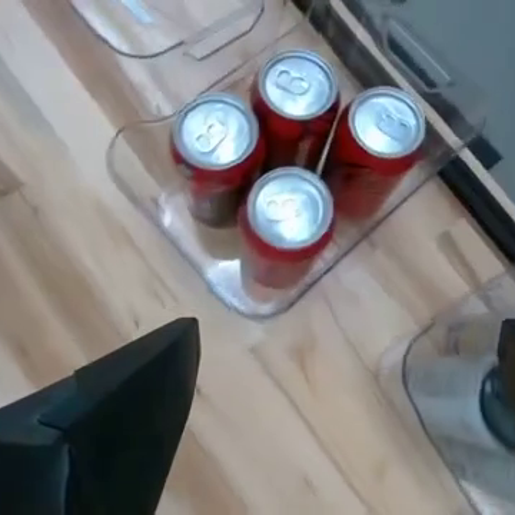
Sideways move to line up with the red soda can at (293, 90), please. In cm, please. 2.1 to the left
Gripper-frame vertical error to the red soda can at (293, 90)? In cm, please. 5.3 up
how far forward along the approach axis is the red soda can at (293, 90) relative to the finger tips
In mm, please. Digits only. 231
